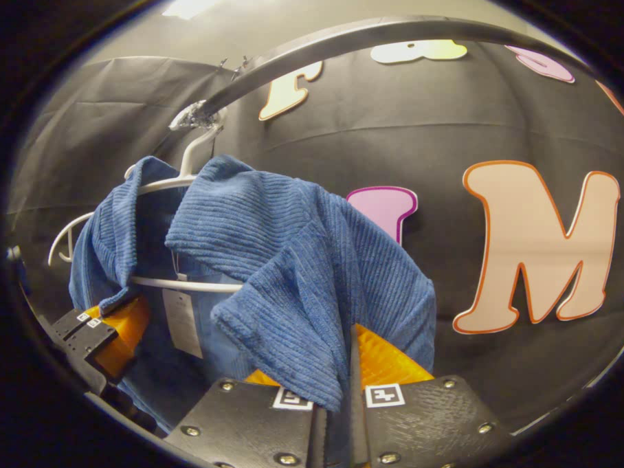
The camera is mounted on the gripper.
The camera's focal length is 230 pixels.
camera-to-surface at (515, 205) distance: 19.6 centimetres.
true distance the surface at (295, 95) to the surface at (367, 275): 53.4 centimetres.
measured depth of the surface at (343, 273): 14.2 centimetres.
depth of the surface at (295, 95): 45.3 centimetres.
